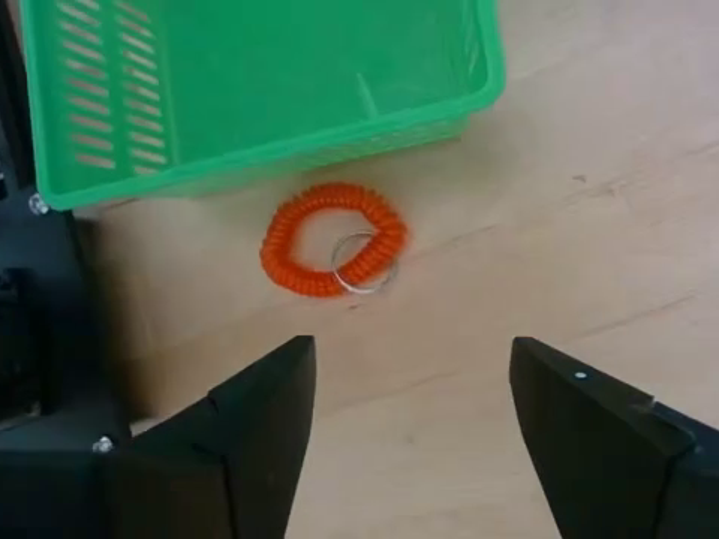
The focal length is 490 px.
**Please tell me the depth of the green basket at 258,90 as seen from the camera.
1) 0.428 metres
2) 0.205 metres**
2

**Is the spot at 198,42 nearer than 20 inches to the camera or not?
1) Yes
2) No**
1

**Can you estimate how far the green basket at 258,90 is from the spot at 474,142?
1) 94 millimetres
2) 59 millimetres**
1

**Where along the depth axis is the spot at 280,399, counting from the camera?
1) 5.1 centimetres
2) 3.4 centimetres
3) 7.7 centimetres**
3

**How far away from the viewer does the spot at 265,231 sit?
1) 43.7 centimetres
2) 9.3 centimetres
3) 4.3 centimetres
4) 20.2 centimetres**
4

